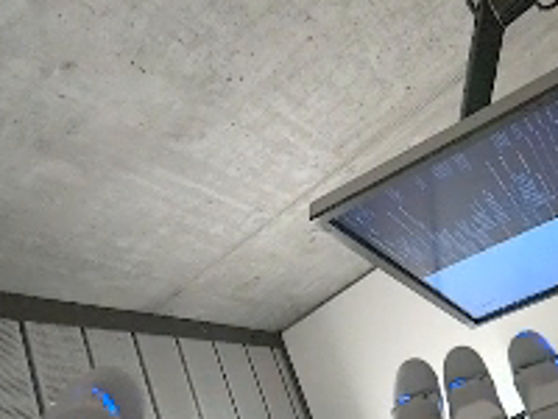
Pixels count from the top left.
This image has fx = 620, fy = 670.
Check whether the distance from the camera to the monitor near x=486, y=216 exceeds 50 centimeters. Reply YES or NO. YES
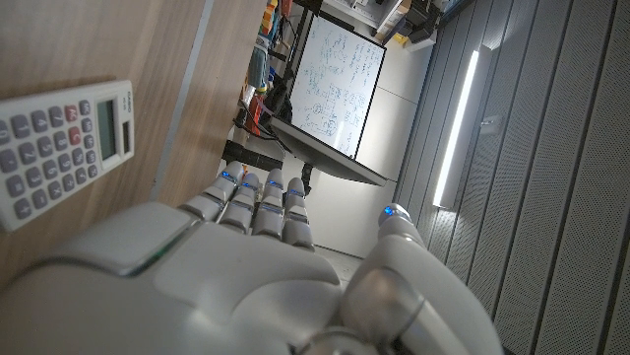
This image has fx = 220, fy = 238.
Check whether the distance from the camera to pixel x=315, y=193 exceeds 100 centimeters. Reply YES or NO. YES
